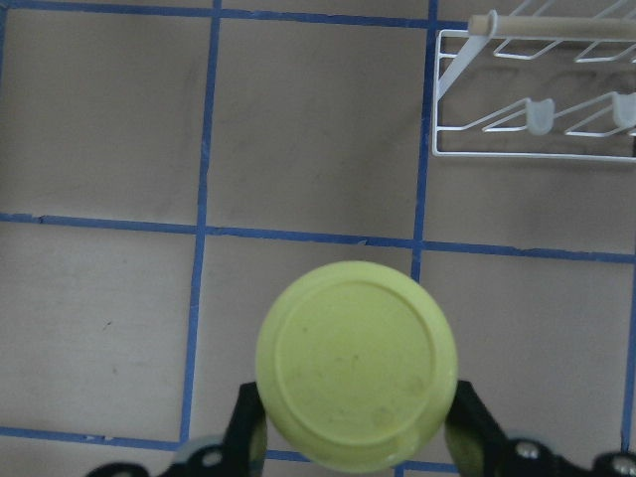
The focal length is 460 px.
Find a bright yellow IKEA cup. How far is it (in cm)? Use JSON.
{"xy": [356, 355], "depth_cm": 13.1}
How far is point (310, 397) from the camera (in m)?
0.128
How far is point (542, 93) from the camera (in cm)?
49.7
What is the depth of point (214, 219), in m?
0.509
